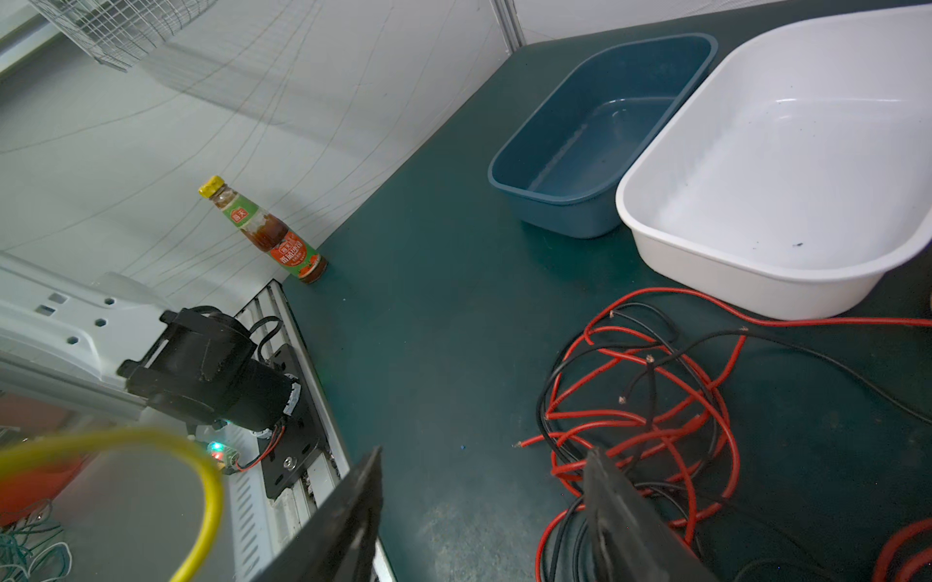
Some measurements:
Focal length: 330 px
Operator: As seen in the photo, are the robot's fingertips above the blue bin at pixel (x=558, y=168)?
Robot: no
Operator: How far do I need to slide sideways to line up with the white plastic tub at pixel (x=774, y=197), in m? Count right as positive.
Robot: 0.245
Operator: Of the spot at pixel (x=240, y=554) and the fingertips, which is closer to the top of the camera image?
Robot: the fingertips
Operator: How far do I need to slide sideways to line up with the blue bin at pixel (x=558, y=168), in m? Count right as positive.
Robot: 0.104
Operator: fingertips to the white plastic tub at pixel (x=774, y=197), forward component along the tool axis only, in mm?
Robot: 206
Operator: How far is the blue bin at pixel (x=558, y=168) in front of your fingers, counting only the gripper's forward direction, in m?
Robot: 0.377
